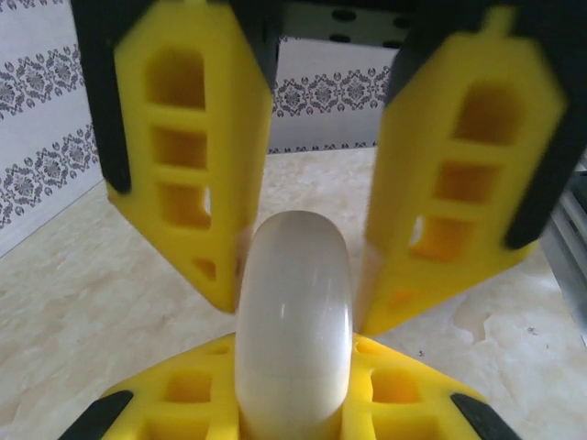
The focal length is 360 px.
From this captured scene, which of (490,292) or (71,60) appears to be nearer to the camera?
(490,292)

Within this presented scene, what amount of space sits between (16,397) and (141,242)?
222mm

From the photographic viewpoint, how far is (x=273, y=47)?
9.6cm

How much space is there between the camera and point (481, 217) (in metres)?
0.06

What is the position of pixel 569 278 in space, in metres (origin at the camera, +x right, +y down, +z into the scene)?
(0.250, 0.049, 0.316)

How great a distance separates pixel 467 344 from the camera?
27.7cm

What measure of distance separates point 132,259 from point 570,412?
0.45 meters

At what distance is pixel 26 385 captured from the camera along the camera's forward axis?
0.33 meters

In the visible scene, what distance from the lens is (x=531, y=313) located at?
287 mm

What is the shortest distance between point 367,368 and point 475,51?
0.06 meters

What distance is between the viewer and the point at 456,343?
28.0 centimetres

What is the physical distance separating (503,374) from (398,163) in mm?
255

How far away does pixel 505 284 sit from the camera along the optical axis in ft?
1.04

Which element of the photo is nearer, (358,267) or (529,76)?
(529,76)

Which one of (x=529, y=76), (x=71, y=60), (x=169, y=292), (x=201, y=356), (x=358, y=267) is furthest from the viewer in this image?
(x=71, y=60)

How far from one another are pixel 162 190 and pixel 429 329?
0.28m

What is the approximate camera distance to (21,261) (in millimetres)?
514

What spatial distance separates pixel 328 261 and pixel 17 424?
0.36 metres

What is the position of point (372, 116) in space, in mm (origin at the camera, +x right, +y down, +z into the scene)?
(156, -194, 659)

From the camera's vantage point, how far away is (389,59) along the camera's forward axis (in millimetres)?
596

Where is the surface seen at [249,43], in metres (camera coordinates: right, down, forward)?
(-0.007, -0.033, 0.067)

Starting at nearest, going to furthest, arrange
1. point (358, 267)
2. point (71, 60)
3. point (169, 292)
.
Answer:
point (358, 267) → point (169, 292) → point (71, 60)
